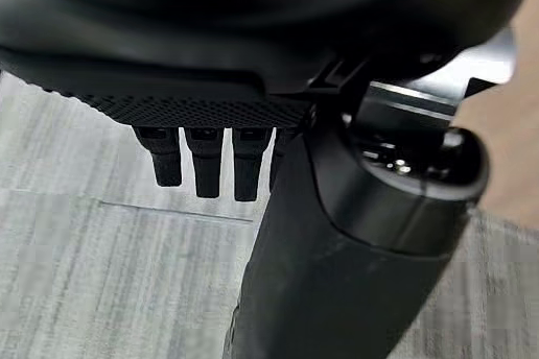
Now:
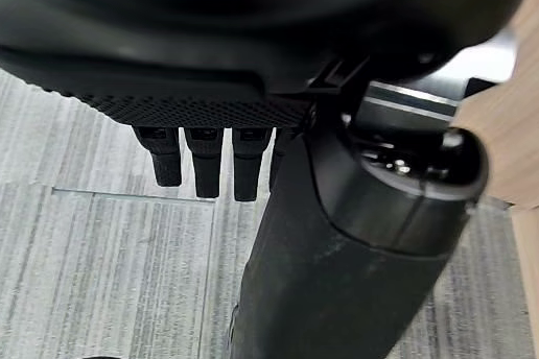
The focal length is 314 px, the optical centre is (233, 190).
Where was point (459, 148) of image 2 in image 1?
on the gripper
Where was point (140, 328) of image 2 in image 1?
[176, 340]
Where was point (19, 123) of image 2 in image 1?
[70, 139]
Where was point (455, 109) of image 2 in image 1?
on the gripper
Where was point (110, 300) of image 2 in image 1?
[148, 311]
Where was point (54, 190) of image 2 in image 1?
[101, 203]
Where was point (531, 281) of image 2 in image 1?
out of view
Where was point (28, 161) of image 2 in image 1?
[78, 174]
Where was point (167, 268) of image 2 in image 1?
[204, 284]
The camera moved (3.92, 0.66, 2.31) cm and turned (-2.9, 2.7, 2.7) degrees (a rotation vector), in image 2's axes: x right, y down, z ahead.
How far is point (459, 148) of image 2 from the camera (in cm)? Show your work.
Same point in image 1: it moves with the camera, so can't triangulate
Depth ~ 6.1 cm
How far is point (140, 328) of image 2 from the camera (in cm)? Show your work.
Same point in image 1: (176, 340)
Lens distortion: small
With the camera's turn undone = (176, 340) rotated by (2.9, -2.7, -2.7) degrees = (169, 325)
Parallax in x = 169 - 140 = 29 px
Pixels from centre = 169 - 233 = -64 px
Depth = (focal length * move right - pixels from centre * move ahead) / parallax = (314 * 3.92 - (-64) * 2.31) / 29 = (1230.88 - (-147.84)) / 29 = 1378.72 / 29 = 47.5 cm
